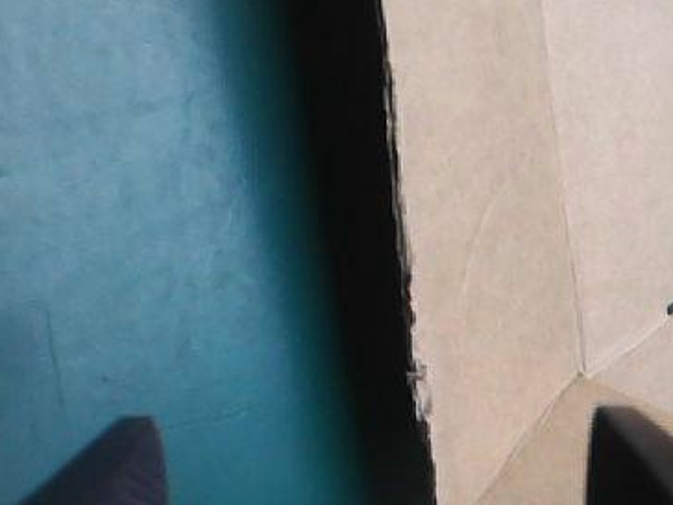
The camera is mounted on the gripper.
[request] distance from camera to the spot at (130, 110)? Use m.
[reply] About 0.178 meters
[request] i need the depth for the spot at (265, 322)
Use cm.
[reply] About 20.2 centimeters
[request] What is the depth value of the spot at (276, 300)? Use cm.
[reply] About 20.4 centimeters
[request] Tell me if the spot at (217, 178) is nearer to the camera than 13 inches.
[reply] Yes
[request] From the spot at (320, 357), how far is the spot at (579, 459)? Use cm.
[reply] About 8.1 centimeters
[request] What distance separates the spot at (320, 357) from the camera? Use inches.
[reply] About 8.4 inches
